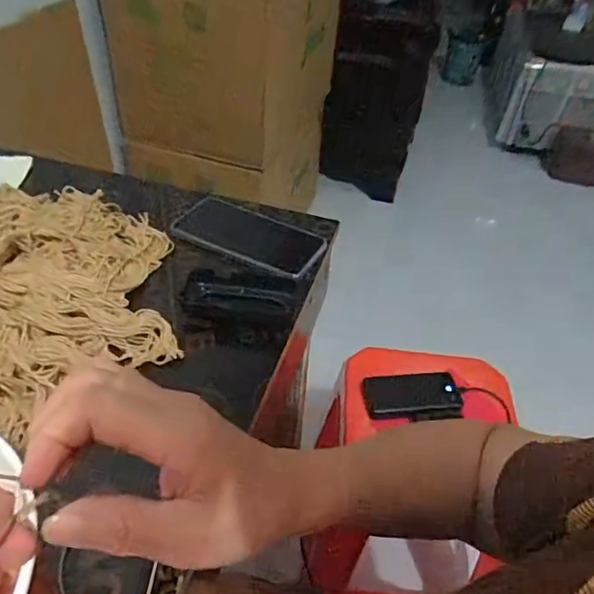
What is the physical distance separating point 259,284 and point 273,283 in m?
0.015

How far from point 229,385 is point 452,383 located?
52.0 cm

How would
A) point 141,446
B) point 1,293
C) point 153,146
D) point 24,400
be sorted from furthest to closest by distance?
point 153,146
point 1,293
point 24,400
point 141,446

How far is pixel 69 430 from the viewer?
20.1 centimetres

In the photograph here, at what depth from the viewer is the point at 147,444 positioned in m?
0.205

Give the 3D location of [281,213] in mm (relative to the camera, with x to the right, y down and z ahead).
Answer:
(-18, -101, 607)

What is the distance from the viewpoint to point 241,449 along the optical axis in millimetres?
229

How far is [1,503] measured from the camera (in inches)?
7.39

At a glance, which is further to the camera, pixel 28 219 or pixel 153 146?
pixel 153 146

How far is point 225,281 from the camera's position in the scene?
50.5cm

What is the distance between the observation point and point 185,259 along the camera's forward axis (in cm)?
54.8

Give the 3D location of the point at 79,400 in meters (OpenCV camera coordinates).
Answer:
(-0.091, 0.043, 0.208)

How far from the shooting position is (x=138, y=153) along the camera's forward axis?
148.9 cm

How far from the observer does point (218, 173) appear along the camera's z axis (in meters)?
1.559

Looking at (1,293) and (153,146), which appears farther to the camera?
(153,146)

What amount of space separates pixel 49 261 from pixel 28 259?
0.67 inches

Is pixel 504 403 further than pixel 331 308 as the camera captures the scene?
No

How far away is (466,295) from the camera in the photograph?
1029 mm

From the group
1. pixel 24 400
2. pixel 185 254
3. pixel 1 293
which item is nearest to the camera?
pixel 24 400

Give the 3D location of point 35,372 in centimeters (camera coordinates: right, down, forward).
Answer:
(-20.2, 5.8, 38.4)

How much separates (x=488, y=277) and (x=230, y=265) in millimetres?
678

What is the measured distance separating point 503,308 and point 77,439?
3.267ft

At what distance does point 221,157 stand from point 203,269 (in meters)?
1.034
